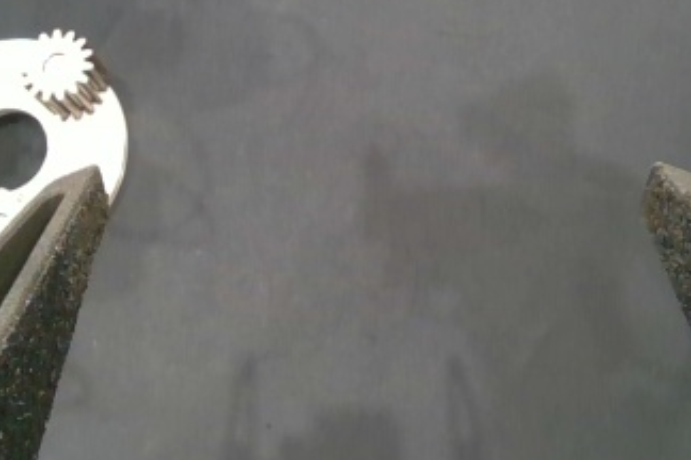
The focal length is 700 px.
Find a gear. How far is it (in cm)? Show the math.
Location: (67, 77)
Endpoints: (47, 107), (84, 45)
Size in the image = sqrt((84 - 47)^2 + (107 - 45)^2) = 72 px
Actual size ≈ 4.1 cm
Distance from the camera = focal length * actual size / size in the image = 700 * 4.1 / 72 = 39.9 cm
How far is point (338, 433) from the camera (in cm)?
35.3
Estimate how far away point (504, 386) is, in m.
0.354
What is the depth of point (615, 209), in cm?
37.2
